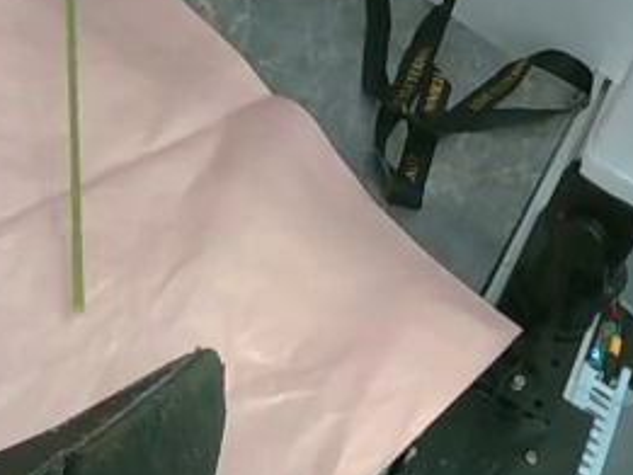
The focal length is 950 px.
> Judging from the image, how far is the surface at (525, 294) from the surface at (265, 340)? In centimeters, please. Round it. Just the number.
20
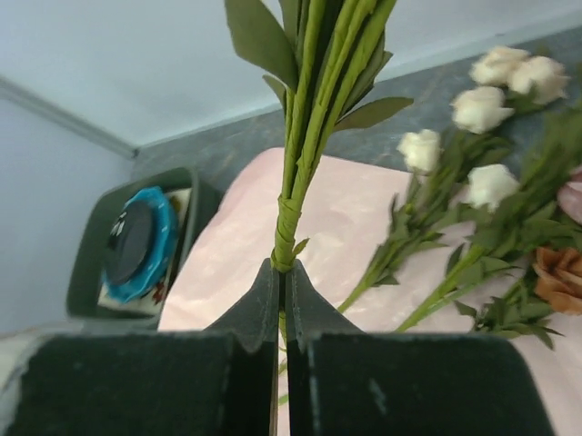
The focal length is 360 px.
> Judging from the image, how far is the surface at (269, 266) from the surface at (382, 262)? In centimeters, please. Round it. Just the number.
26
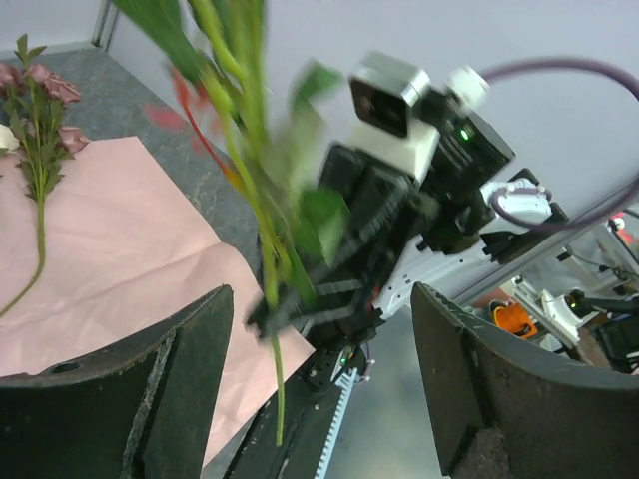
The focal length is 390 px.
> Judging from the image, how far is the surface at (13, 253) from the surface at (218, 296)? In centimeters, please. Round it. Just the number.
52
